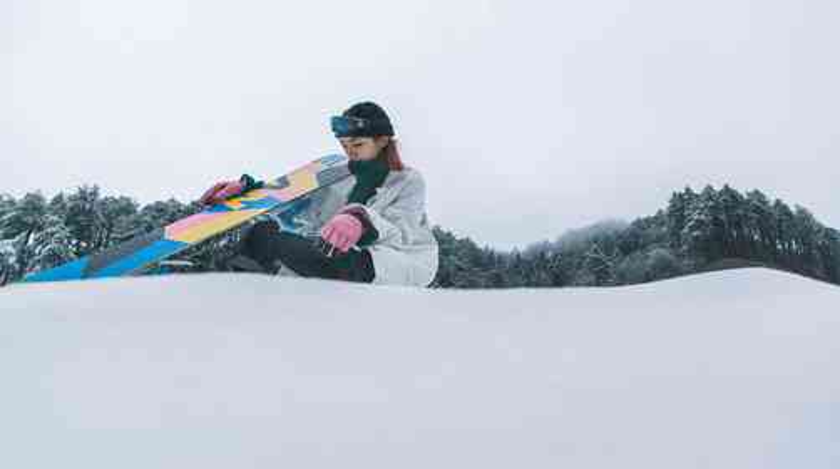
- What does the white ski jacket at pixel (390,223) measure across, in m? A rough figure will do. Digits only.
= 0.5
